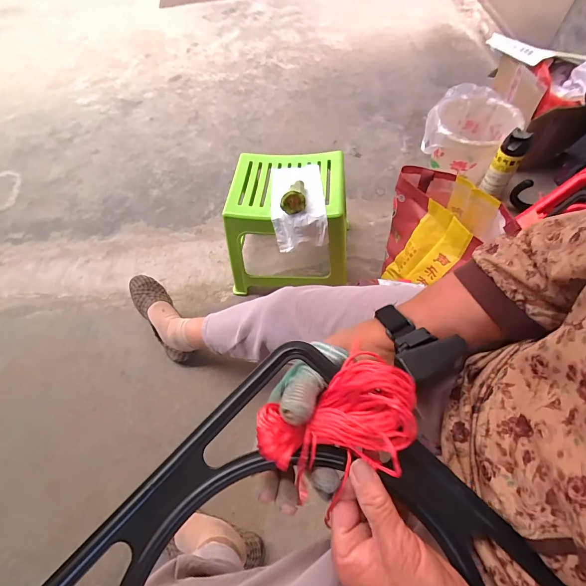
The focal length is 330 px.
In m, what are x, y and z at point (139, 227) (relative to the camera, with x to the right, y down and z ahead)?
(-0.532, -0.228, 1.152)

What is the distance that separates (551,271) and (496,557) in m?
0.227

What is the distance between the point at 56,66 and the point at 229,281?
1.648 m

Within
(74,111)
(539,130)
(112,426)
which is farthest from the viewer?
(74,111)

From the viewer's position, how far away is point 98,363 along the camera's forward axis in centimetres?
90.1

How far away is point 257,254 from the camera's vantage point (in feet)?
3.430

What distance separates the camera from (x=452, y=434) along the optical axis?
0.303 m

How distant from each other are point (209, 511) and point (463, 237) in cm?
76.7

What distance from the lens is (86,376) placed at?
88.7cm

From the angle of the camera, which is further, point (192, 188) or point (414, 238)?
point (192, 188)

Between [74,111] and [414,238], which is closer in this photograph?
[414,238]

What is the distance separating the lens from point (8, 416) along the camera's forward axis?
847 mm

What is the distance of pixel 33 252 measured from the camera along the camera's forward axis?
3.722 feet

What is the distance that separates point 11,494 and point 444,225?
1.142m

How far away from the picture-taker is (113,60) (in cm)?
169.7

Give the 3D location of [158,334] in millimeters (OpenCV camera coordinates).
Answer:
(-333, 102, 819)

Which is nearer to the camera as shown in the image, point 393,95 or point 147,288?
point 147,288

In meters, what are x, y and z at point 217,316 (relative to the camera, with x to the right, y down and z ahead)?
(-0.157, 0.048, 0.692)

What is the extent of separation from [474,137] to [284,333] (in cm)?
96.9

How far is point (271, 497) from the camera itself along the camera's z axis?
0.249 metres

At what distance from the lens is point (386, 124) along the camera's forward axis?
1.246 m

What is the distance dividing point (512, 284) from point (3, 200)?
65.29 inches

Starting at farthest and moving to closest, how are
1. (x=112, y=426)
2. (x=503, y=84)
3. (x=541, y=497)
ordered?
(x=503, y=84)
(x=112, y=426)
(x=541, y=497)
